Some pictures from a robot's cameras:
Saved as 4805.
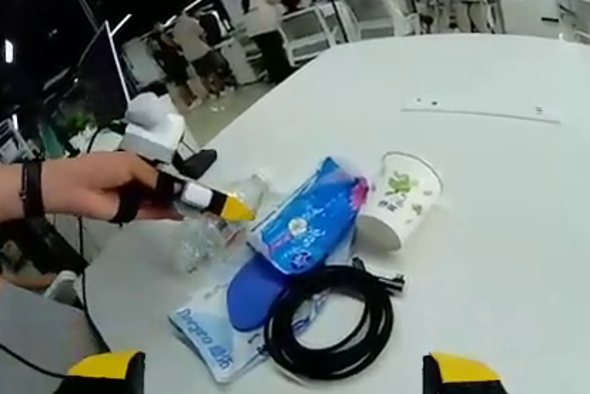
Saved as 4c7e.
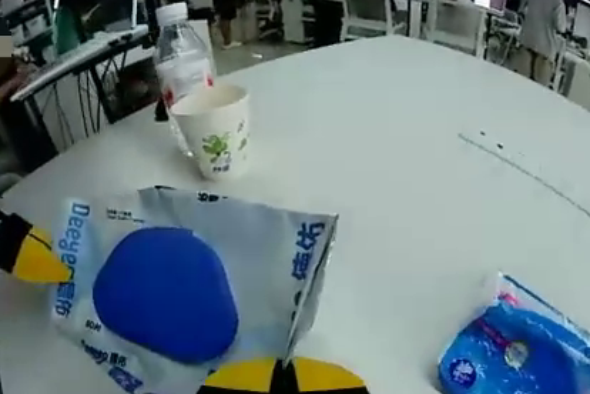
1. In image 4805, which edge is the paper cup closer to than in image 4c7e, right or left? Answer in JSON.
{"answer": "right"}
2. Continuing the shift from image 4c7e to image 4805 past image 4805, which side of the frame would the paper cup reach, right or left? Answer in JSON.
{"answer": "right"}
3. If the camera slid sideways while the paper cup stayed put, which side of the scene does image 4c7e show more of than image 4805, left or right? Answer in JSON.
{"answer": "right"}
